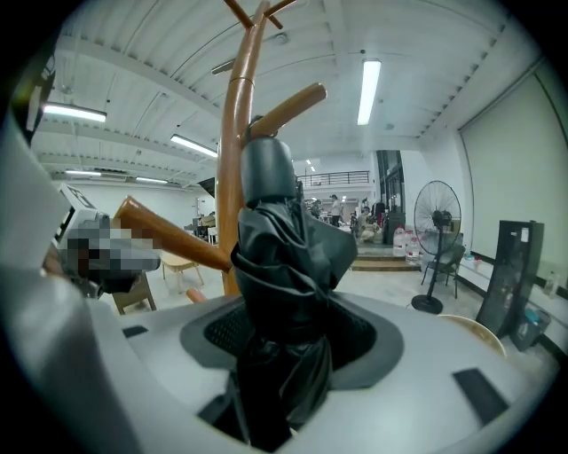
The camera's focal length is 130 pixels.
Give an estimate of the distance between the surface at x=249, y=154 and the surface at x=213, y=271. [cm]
300.0 centimetres.
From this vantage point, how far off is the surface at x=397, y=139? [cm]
233.6 centimetres.
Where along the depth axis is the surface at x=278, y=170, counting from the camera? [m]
0.097 metres.
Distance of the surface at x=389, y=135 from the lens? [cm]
229.0 centimetres.
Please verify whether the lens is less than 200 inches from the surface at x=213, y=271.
Yes.
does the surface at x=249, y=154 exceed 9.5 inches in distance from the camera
No.
